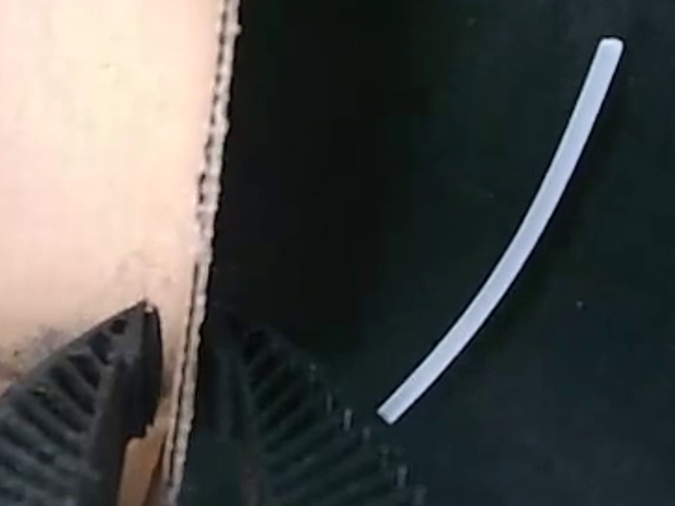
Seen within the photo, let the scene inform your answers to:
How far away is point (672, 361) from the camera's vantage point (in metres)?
0.15

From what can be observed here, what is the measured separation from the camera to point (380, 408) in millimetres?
149

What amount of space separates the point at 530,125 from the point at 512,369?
0.04m

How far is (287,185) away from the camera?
14.1 centimetres

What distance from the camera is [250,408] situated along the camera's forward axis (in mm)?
109

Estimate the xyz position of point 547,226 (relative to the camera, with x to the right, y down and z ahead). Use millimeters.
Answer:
(34, -5, 144)

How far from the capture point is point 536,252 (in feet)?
0.47

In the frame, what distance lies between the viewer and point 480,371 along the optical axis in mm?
148

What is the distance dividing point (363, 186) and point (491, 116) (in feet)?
0.08

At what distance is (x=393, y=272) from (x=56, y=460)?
68 millimetres

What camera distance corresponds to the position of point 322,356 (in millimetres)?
147

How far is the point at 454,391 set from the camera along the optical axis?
0.15 meters

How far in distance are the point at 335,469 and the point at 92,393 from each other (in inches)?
1.31

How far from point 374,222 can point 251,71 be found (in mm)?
32

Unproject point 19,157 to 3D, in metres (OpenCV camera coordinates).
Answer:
(-0.051, -0.015, 0.130)

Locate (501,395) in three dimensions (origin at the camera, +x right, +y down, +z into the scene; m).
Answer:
(0.027, 0.024, 0.149)

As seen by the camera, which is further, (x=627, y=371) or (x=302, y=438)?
(x=627, y=371)

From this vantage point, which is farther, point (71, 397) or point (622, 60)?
point (622, 60)

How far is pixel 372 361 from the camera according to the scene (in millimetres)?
147

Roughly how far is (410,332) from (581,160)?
39mm

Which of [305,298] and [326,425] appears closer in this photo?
[326,425]
